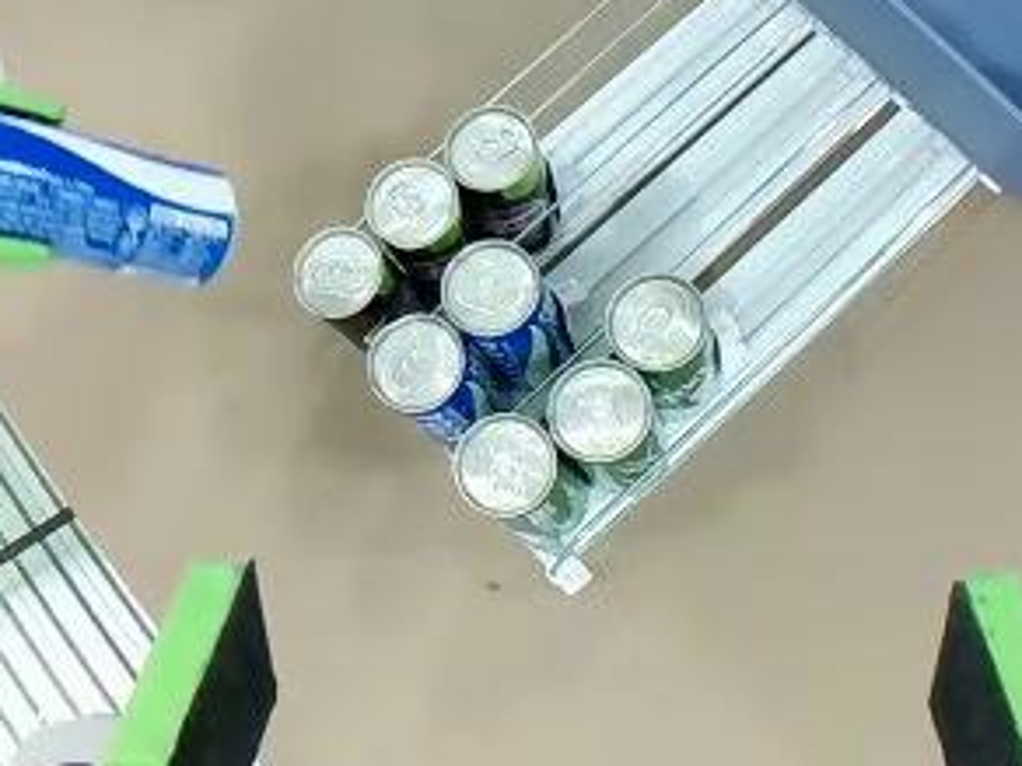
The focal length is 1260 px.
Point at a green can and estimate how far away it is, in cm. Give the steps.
Pixel: (659, 320)
Opposite edges: (634, 369), (705, 307)
Span in pixels = √((705 - 634)² + (369 - 307)²) = 94 px
True span ≈ 4.7 cm
Distance = focal length · true span / span in pixels = 1260 · 4.7 / 94 = 63.0 cm
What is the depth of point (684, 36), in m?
0.824
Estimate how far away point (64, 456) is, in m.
0.798
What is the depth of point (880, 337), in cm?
74.9
